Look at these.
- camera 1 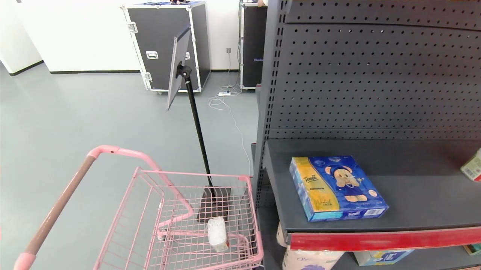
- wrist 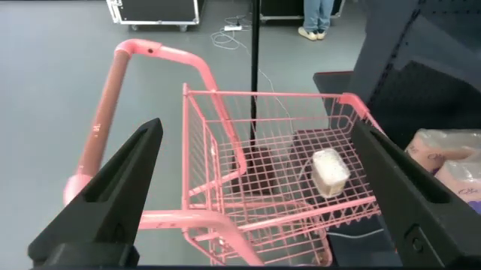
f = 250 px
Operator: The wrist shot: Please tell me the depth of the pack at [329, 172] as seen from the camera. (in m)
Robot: 0.53
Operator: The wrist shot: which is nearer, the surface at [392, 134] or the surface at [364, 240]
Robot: surface at [392, 134]
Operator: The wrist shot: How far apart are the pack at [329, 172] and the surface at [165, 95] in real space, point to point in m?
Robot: 1.53
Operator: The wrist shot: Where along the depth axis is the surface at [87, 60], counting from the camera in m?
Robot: 2.05
